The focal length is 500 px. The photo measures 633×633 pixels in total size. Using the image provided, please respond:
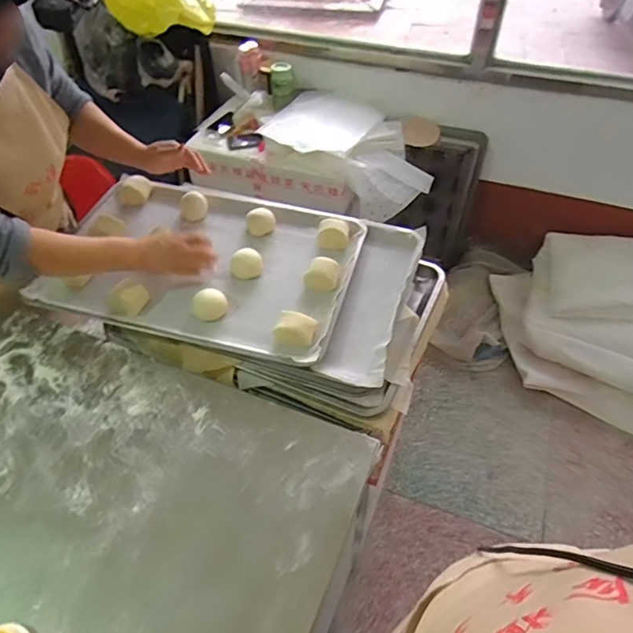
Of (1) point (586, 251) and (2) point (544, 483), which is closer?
(2) point (544, 483)

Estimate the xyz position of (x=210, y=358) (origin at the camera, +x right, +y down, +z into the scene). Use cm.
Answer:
(-19.1, 7.6, 89.2)

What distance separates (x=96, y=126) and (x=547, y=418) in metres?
1.52

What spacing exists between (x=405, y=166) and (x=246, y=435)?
45.77 inches

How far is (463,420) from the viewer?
1628 mm

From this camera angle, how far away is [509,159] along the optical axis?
5.870ft

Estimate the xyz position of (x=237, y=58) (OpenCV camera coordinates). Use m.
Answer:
(-0.283, -0.925, 1.793)

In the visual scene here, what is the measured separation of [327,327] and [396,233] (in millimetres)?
284

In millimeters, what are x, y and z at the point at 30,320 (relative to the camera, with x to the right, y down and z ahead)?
(-542, 7, 942)

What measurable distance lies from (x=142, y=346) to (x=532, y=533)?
3.892ft

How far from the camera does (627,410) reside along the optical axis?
157.4cm

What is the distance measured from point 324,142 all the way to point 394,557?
1.25 meters

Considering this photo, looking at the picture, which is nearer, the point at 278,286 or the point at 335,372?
the point at 335,372

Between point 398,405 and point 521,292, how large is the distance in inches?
49.63

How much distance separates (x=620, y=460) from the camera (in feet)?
5.00

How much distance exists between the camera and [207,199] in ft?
3.64

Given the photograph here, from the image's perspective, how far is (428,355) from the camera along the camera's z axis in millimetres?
1781

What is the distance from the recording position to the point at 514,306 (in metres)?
1.88

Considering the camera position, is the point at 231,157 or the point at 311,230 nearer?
the point at 311,230

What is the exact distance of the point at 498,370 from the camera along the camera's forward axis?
173.0 centimetres

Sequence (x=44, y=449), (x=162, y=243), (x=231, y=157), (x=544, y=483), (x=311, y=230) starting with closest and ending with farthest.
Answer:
1. (x=44, y=449)
2. (x=162, y=243)
3. (x=311, y=230)
4. (x=544, y=483)
5. (x=231, y=157)

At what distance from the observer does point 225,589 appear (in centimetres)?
64.6

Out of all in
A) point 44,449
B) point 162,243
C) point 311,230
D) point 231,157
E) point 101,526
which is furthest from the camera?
point 231,157
